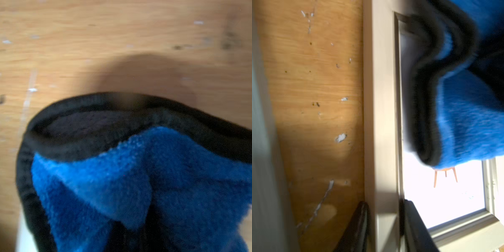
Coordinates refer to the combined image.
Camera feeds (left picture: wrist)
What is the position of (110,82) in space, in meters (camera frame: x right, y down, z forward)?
(-0.013, -0.034, 0.116)

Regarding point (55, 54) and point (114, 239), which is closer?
point (114, 239)

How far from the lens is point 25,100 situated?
0.129 m

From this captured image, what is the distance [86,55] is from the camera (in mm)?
120

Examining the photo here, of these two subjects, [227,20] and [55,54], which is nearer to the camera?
[227,20]

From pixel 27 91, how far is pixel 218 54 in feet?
0.531

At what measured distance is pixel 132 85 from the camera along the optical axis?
0.113m

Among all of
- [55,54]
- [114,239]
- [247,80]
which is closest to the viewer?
[114,239]

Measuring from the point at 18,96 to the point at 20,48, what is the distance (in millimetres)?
42

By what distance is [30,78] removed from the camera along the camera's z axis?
128 millimetres

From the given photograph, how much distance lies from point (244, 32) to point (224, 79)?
0.110ft

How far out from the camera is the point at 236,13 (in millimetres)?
101

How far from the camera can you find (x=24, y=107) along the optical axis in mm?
129

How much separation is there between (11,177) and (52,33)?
12.8 cm

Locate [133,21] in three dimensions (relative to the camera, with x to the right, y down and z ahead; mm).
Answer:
(6, -79, 113)

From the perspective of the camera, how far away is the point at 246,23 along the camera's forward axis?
0.100 metres

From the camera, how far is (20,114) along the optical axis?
0.424ft
